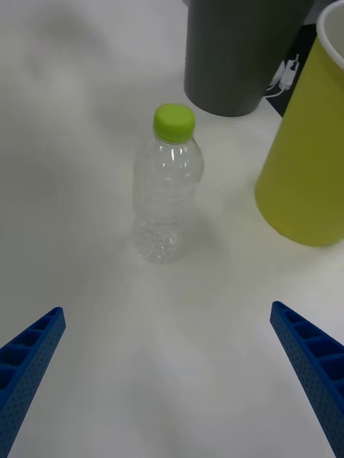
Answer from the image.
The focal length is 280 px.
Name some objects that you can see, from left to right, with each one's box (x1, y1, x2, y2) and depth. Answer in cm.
- clear plastic bottle: [133, 104, 204, 262]; 22.7 cm
- dark gray cup: [184, 0, 313, 117]; 42.2 cm
- yellow-green cup: [255, 0, 344, 246]; 33.6 cm
- white cable connector: [266, 54, 300, 99]; 196.0 cm

